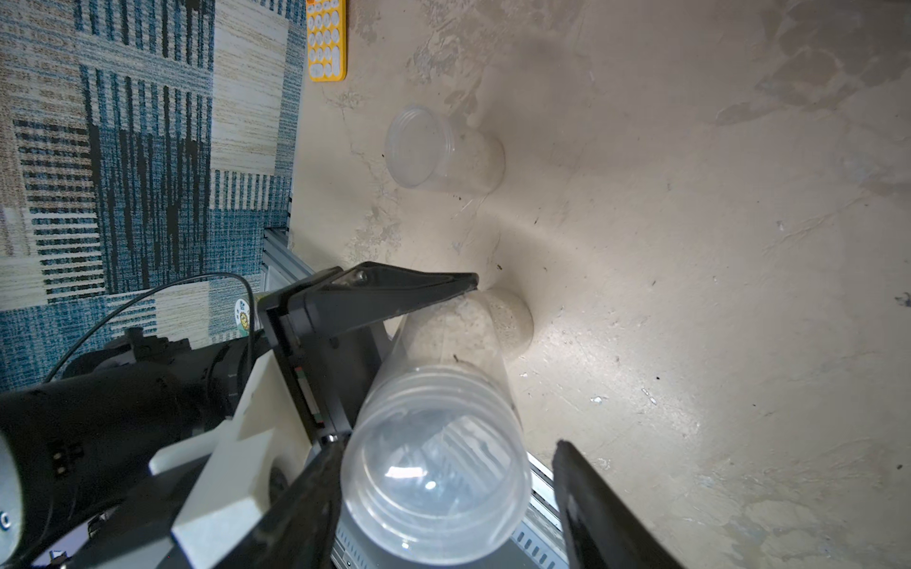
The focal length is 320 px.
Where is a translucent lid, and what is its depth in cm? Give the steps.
Position in the image: (438, 409)
Opposite edges: (353, 433), (527, 500)
Size in pixels = √((527 − 353)² + (500 − 433)²) = 186 px
Actual size ≈ 5.0 cm
Depth = focal length × actual size ÷ size in pixels = 320 × 5.0 ÷ 186 = 8.6 cm
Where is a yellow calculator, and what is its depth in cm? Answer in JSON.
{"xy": [327, 34], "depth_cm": 46.8}
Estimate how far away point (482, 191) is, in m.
0.36
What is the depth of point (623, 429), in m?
0.33
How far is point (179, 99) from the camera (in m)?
0.49
